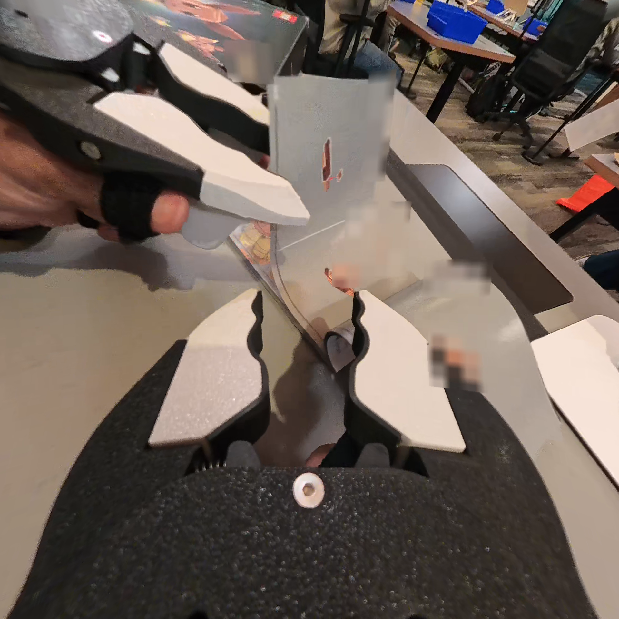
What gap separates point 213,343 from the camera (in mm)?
90

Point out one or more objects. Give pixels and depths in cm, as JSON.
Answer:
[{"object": "upright page", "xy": [328, 134], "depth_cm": 14.4}, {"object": "dark lego box", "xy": [201, 26], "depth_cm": 26.8}]

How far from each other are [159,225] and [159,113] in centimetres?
4.4

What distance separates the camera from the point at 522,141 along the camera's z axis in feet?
10.24

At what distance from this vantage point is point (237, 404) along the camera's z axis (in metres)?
0.07

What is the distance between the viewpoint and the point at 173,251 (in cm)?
21.1

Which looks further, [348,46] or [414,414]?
[348,46]

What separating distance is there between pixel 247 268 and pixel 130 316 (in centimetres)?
9.0

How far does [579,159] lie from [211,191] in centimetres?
498.3

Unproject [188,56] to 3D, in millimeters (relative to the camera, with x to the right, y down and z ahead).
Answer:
(-62, -130, 134)

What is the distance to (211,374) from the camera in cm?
7.8

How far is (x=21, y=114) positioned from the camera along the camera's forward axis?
0.09 meters

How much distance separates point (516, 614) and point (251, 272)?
0.21 meters

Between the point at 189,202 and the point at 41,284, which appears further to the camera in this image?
the point at 41,284

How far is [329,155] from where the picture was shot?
154 millimetres

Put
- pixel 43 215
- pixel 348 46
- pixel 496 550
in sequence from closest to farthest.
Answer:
1. pixel 496 550
2. pixel 43 215
3. pixel 348 46

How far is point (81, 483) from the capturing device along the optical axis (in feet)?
0.17

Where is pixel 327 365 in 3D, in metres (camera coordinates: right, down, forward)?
(0.013, 0.040, 0.188)
